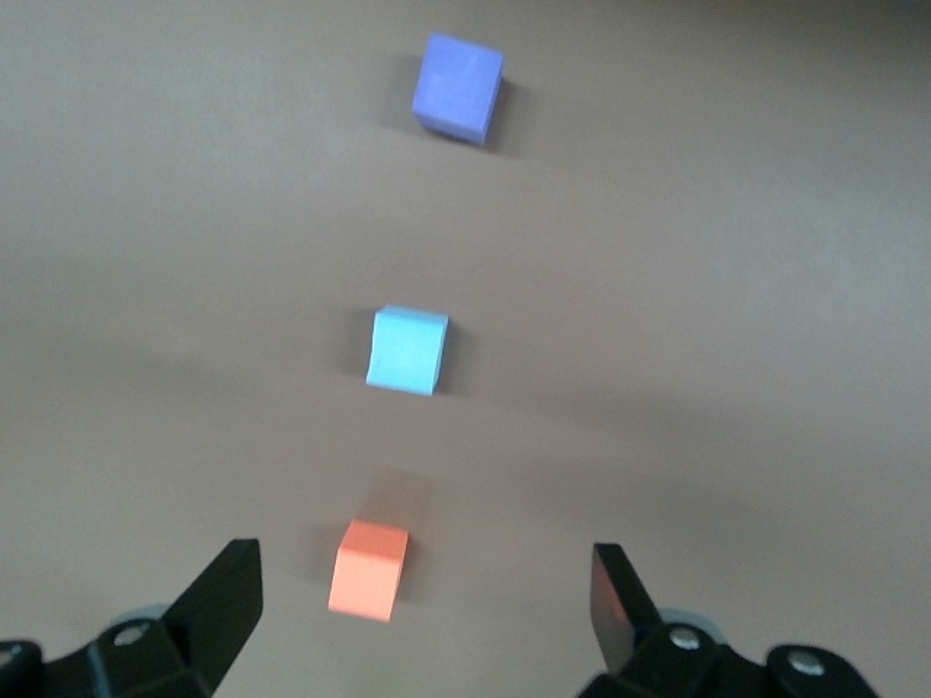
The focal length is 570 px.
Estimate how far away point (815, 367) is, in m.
0.54
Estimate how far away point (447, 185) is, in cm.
51.5
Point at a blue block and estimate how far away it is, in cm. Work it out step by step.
Position in the image: (460, 71)
Endpoints: (419, 78), (495, 98)
Span in the image = √((495 - 419)² + (98 - 78)²) = 79 px
Real span ≈ 6.2 cm
Distance = focal length × real span / span in the image = 570 × 6.2 / 79 = 44.7 cm
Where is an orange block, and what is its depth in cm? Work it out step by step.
Position in the image: (370, 559)
Endpoints: (358, 616), (377, 523)
Span in the image = √((377 - 358)² + (616 - 523)²) = 95 px
Real span ≈ 8.8 cm
Distance = focal length × real span / span in the image = 570 × 8.8 / 95 = 52.8 cm
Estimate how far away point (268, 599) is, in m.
0.60
